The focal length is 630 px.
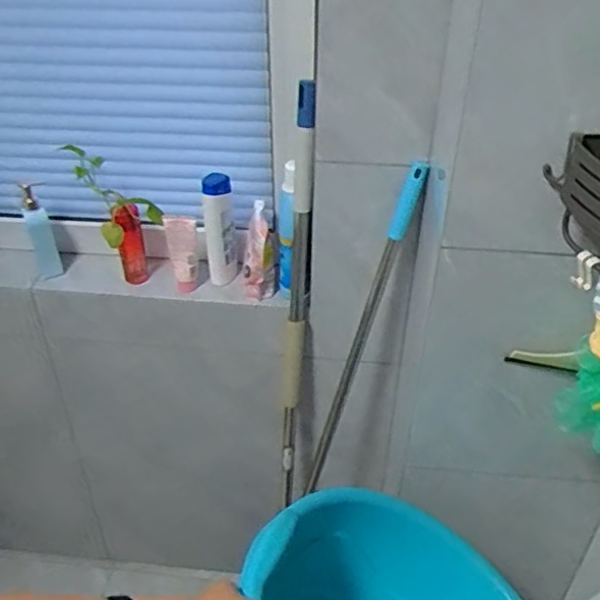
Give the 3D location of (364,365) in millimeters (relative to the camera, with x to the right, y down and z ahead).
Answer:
(124, 126, 1199)

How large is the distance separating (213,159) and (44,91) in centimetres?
29.5

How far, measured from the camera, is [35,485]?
147.7 cm

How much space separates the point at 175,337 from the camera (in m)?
1.22

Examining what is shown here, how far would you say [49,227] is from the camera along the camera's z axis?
1.21 metres

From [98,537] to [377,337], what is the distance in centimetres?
89.5

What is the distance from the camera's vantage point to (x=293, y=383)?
1.26m

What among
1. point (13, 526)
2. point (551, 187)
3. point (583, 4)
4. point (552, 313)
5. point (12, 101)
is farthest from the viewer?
point (13, 526)

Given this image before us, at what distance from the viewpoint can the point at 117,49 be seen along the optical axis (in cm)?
98.5

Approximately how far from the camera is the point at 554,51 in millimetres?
622

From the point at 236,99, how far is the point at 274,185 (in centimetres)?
15.9

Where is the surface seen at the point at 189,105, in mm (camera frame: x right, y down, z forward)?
(-186, -327, 1052)

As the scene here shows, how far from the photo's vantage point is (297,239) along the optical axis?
107.1cm

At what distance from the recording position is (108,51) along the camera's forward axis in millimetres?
991

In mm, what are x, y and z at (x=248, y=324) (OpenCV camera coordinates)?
(-97, 47, 1183)

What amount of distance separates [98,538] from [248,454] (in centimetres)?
45.8

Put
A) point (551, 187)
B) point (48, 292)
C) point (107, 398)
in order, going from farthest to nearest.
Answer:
point (107, 398), point (48, 292), point (551, 187)

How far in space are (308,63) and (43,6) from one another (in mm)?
419

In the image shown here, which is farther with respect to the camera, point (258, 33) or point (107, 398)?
point (107, 398)

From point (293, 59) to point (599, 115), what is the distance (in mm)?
447

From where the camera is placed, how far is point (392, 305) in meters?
1.10

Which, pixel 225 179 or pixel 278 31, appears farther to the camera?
pixel 225 179

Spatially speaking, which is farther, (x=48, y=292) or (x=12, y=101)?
(x=48, y=292)
